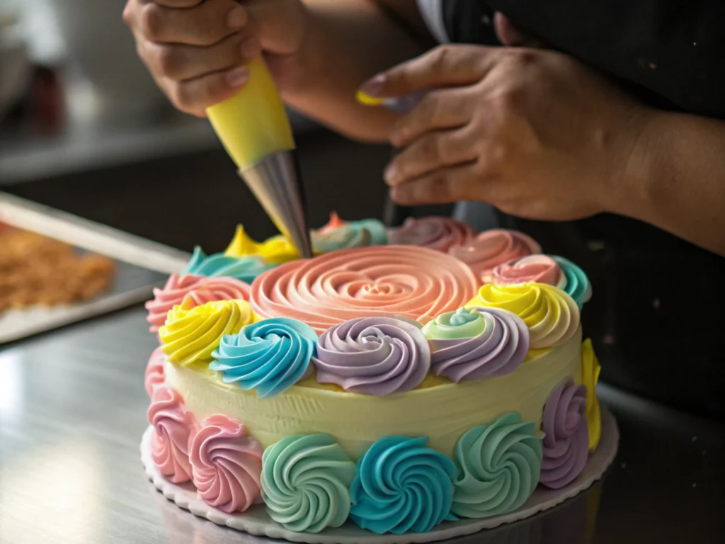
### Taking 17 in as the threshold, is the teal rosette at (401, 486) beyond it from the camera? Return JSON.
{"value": true}

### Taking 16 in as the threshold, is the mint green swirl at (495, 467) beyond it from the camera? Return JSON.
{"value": true}

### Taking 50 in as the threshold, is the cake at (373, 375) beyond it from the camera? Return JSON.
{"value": false}

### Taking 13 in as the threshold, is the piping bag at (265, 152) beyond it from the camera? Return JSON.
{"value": true}

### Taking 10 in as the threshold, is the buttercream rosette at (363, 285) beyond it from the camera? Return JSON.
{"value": true}

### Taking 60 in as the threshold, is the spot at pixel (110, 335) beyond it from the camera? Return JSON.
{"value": false}

